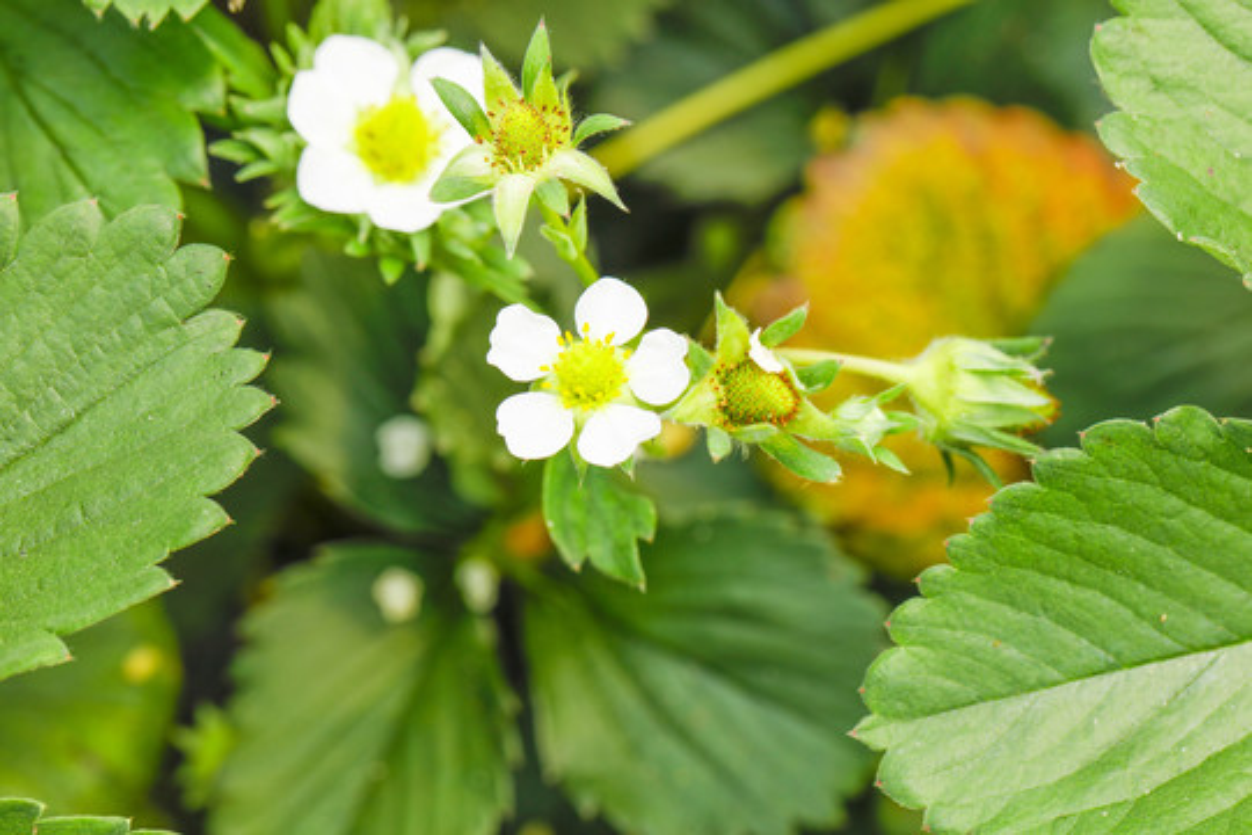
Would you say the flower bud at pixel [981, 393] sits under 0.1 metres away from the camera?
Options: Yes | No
No

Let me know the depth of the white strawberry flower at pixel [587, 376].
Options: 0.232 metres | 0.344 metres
0.232 metres

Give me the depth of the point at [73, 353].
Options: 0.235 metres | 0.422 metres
0.235 metres

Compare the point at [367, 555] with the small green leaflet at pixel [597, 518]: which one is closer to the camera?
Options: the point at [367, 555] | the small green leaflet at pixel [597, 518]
the small green leaflet at pixel [597, 518]

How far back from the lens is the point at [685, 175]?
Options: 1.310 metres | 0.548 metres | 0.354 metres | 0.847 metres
0.354 metres

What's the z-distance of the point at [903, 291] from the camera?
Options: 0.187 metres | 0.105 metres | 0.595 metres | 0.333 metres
0.333 metres

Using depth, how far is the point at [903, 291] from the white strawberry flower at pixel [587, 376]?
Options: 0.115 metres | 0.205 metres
0.115 metres

